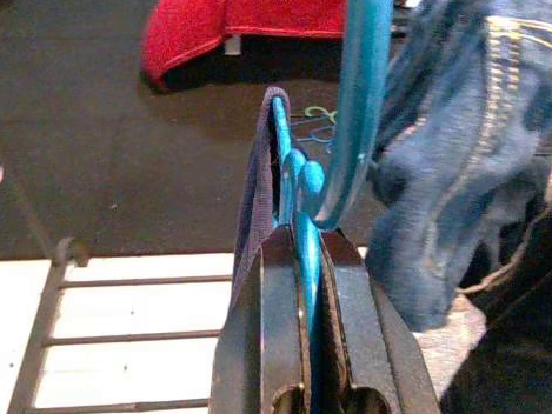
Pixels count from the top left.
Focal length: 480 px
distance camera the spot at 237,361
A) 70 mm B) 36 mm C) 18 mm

A

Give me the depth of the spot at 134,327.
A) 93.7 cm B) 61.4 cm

A

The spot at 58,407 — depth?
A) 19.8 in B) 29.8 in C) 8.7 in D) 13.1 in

B

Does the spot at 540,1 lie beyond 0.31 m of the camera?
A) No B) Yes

A

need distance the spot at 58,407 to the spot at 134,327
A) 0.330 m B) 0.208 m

B

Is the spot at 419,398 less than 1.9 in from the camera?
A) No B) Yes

A

